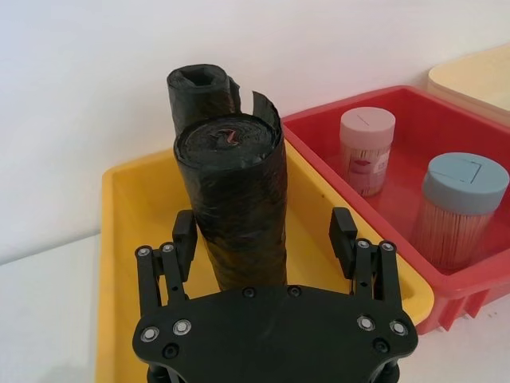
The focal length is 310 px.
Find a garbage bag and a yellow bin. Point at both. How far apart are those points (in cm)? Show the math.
Garbage bag: pixel (232, 207), depth ~ 13.2 cm
Yellow bin: pixel (120, 264), depth ~ 23.5 cm
Difference in the image plane ~ 10.3 cm
Depth difference = 23.5 - 13.2 = 10.3 cm
Total distance = sqrt(difference in the image plane**2 + depth difference**2) = sqrt(10.3**2 + 10.3**2) = 14.6 cm
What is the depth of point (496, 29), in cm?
41.5
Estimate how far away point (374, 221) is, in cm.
21.9
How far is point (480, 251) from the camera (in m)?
0.273
